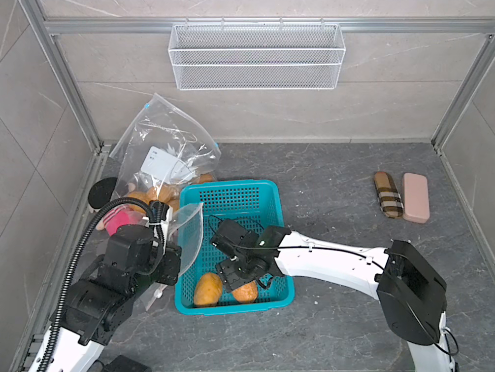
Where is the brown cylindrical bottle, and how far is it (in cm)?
(390, 200), 104.8 cm
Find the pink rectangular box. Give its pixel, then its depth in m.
(416, 209), 1.031 m
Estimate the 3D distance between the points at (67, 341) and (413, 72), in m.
1.065
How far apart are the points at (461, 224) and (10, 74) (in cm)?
123.8
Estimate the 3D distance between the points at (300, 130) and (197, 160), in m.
0.411
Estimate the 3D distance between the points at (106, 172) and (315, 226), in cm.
68.6
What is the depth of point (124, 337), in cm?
83.6
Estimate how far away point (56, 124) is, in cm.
104.3
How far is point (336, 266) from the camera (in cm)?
54.2
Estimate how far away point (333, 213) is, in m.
1.050
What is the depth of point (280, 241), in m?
0.621
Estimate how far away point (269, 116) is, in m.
1.184
